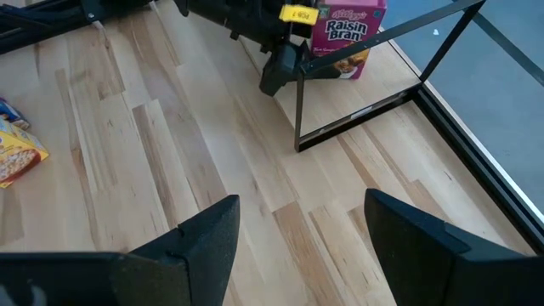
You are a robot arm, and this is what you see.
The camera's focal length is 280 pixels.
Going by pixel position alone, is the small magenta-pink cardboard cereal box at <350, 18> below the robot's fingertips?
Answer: No.
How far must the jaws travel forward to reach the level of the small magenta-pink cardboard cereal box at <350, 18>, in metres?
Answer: ~0.226 metres.
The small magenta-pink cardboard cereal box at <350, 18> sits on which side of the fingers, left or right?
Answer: Right.
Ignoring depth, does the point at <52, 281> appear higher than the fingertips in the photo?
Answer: No.
